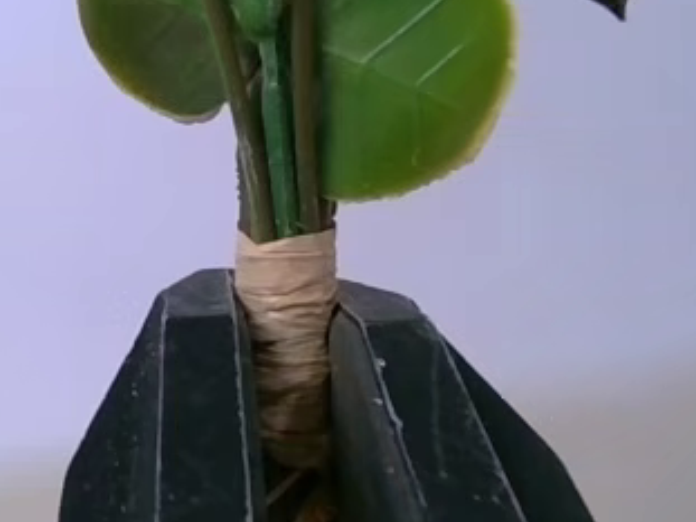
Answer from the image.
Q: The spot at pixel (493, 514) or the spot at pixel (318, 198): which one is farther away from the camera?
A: the spot at pixel (318, 198)
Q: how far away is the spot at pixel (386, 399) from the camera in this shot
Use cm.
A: 7 cm
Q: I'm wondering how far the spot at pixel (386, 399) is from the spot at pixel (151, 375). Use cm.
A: 2 cm
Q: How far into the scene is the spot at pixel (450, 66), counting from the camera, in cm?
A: 9 cm
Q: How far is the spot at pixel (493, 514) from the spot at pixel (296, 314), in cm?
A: 3 cm
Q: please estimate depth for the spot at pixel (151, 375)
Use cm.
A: 8 cm
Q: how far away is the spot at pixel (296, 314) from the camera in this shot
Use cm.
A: 9 cm
